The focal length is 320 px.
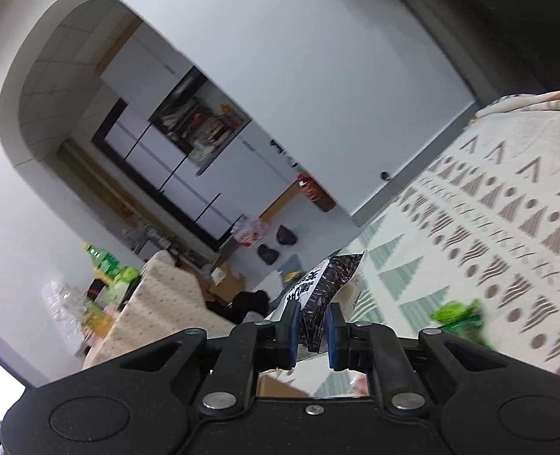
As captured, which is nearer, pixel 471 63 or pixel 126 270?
pixel 126 270

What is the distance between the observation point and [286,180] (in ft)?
8.95

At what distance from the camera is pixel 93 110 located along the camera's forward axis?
281.2 centimetres

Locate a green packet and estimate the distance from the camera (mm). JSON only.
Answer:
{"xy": [461, 315], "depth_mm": 286}

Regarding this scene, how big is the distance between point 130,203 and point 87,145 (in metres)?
0.83

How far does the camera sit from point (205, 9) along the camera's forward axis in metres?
1.16

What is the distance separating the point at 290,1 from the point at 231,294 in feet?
5.76

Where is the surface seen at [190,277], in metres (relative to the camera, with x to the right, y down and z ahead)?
(-0.321, 0.177, 1.110)

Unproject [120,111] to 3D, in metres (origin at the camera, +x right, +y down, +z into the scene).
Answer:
(-1.658, -1.172, 2.851)

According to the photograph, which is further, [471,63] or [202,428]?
[471,63]

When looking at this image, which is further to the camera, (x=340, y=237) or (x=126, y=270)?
(x=340, y=237)

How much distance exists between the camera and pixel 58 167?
2770 mm

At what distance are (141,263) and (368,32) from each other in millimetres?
1756

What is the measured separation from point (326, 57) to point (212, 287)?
1.60 meters

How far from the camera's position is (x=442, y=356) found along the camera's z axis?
0.07 meters

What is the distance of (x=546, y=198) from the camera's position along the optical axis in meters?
0.29

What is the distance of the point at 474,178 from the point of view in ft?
1.40

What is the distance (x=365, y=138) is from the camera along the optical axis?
1.43 meters

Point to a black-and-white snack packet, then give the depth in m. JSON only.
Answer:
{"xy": [327, 287], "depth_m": 0.137}
